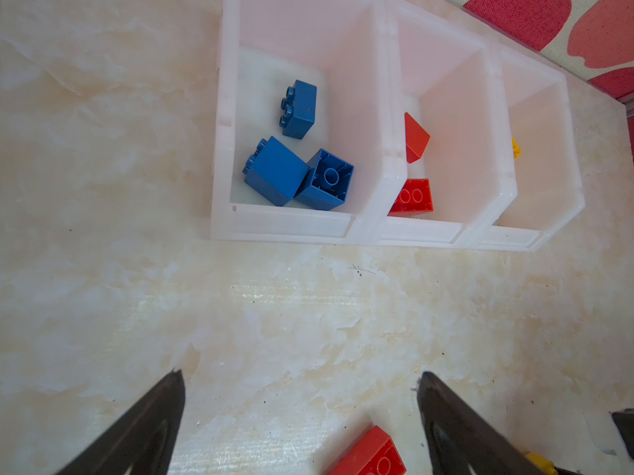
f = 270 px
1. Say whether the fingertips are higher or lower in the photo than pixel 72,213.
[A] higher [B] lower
B
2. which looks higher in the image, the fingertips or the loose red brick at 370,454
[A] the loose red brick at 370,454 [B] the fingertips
B
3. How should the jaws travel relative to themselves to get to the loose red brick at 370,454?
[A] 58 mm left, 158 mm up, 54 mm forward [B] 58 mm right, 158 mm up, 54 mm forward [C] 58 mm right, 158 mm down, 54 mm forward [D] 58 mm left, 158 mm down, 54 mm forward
C
